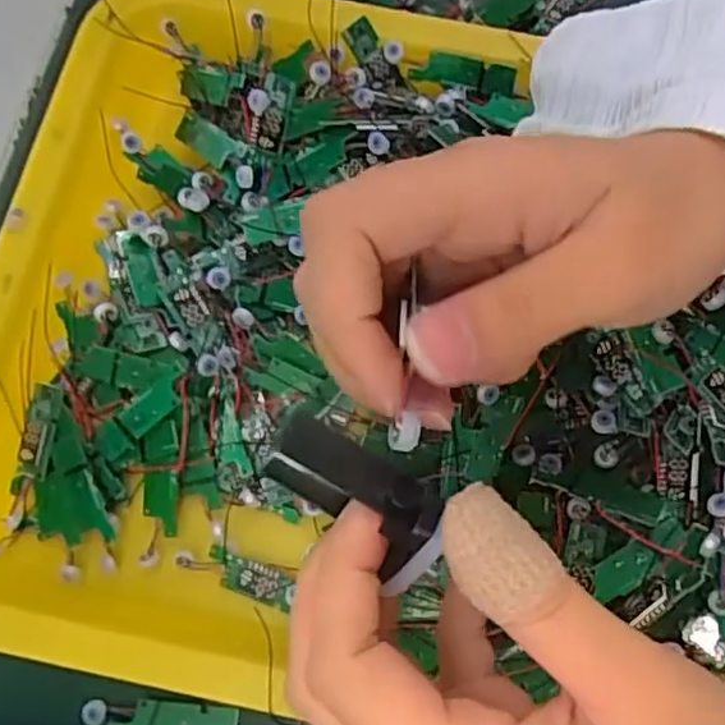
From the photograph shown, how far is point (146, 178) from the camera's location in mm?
315

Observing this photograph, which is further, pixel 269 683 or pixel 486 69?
pixel 486 69

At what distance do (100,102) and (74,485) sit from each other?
149 millimetres

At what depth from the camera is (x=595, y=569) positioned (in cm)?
24.0

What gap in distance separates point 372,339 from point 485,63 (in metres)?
0.187

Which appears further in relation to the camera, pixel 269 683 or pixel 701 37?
pixel 269 683

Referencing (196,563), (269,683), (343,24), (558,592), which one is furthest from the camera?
(343,24)

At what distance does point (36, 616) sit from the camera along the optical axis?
25.1 centimetres

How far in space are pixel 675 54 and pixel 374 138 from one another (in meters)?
0.110

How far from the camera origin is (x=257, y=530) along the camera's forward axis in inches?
10.94

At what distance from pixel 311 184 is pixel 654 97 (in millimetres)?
129

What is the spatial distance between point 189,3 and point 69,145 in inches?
3.00

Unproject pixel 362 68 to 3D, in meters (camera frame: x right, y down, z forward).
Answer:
(0.002, -0.113, 0.303)

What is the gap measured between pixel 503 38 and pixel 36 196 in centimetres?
18.7

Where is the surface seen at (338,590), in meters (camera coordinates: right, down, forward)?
(-0.004, 0.046, 0.151)

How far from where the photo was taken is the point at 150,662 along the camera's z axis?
0.796ft

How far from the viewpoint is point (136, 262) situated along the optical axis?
11.83 inches

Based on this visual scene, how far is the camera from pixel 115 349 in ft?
0.960

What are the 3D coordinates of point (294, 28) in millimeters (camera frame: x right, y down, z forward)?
(-25, -132, 314)

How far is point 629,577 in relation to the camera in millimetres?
235

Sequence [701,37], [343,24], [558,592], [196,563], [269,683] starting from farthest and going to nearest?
[343,24] → [196,563] → [269,683] → [701,37] → [558,592]

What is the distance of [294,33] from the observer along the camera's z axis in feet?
1.033

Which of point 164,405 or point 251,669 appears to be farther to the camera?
point 164,405
